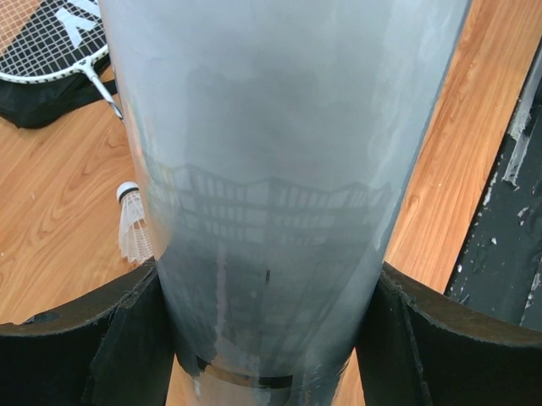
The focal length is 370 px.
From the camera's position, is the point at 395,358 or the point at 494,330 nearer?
the point at 494,330

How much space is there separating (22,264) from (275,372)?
360mm

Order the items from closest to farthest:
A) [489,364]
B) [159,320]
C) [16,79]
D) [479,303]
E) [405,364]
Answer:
[489,364]
[405,364]
[159,320]
[479,303]
[16,79]

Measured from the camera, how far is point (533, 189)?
1.170 feet

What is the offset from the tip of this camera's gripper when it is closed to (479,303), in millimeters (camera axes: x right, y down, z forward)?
(188, 71, 175)

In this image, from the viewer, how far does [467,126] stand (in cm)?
38.7

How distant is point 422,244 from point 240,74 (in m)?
0.333

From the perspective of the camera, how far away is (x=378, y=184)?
71 mm

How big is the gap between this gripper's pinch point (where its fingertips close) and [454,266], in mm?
259

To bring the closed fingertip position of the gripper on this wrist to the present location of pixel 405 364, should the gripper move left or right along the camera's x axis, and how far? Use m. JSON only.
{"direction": "right", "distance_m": 0.032}

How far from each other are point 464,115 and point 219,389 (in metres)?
0.391

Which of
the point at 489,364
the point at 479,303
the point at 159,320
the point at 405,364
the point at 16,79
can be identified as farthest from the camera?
the point at 16,79

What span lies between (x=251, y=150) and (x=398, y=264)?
1.028 feet

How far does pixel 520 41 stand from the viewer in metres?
0.421

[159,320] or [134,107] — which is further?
[159,320]

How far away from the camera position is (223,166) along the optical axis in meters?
0.064

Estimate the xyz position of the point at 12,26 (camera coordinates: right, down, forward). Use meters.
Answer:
(-0.323, -0.220, 0.453)

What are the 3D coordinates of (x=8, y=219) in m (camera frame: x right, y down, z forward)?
(-0.273, 0.017, 0.375)

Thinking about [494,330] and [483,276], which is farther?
[483,276]

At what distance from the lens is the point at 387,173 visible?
70mm

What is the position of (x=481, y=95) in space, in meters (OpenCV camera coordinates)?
(0.231, -0.118, 0.399)

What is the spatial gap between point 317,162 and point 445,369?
0.044 m

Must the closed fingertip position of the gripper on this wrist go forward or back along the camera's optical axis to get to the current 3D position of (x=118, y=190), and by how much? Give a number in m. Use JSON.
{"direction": "forward", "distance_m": 0.209}

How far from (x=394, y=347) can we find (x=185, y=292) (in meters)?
0.054

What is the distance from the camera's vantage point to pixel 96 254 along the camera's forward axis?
1.175 ft

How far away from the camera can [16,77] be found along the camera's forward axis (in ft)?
1.325

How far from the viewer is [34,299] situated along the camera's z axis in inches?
13.63
